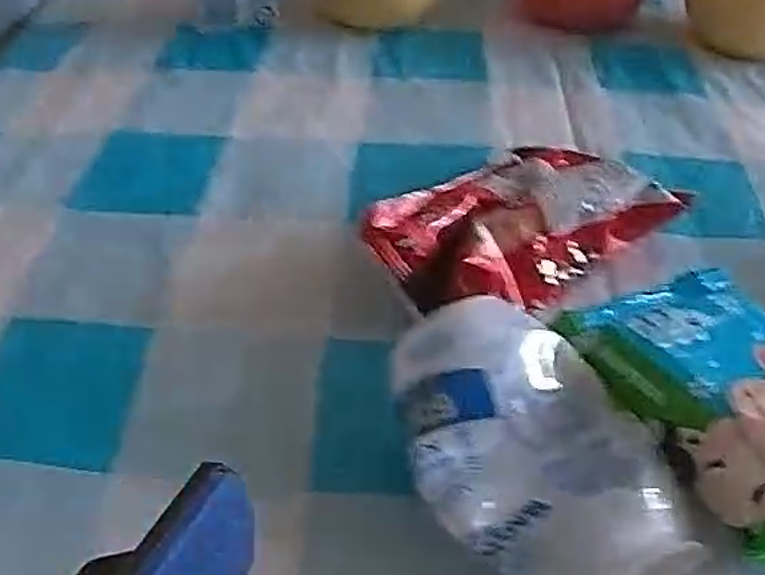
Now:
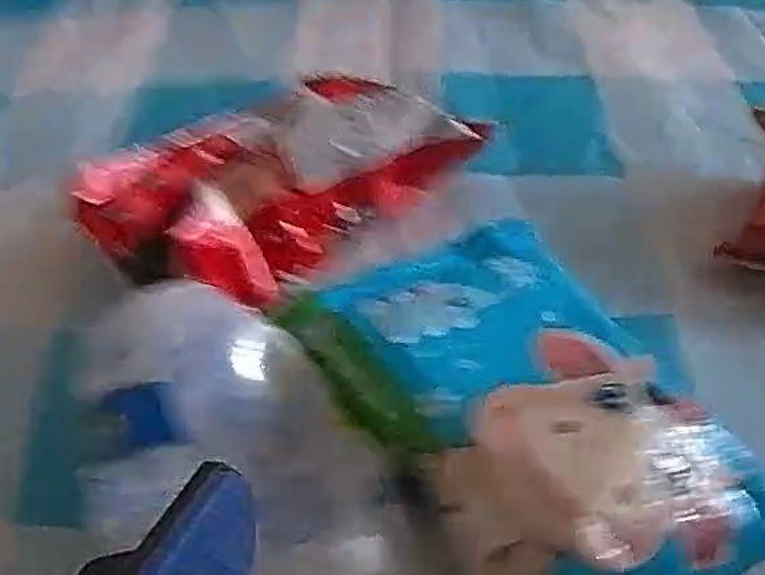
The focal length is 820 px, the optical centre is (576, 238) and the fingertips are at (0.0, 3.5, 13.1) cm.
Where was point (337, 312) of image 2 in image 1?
[602, 325]
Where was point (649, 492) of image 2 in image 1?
out of view
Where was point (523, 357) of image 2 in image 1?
[750, 361]
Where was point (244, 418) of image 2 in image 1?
[544, 400]
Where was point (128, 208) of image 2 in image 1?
[407, 237]
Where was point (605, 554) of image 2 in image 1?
out of view
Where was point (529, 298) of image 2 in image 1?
[740, 322]
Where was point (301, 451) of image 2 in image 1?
[593, 424]
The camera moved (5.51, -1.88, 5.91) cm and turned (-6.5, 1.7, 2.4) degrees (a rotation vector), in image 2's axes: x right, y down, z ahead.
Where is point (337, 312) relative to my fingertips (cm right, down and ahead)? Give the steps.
In image 1: (602, 325)
Lens distortion: small
Corrected for the turn = (602, 325) rotated by (6.5, -1.7, -2.4) degrees = (579, 231)
Shift in x = 579 - 337 = 242 px
Pixels from centre = 579 - 576 = 3 px
Depth = (focal length · move right - pixels from centre · move ahead) / shift = (820 · 5.51 - 3 · 5.91) / 242 = (4518.2 - 17.73) / 242 = 4500.47 / 242 = 18.6 cm
Right of the camera ≈ -5.6 cm
Down from the camera ≈ 1.7 cm
Offset = (right, down, depth) - fingertips = (-5.6, 1.7, 18.6) - (0.0, 3.5, 13.1) = (-5.6, -1.8, 5.5) cm
Between the fingers? no
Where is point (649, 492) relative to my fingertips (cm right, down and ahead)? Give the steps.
In image 1: out of view, so can't triangulate
Estimated depth ≈ 14.9 cm
Right of the camera ≈ 1.4 cm
Down from the camera ≈ 4.8 cm
Offset = (right, down, depth) - fingertips = (1.4, 4.8, 14.9) - (0.0, 3.5, 13.1) = (1.4, 1.3, 1.8) cm
Between the fingers? maybe
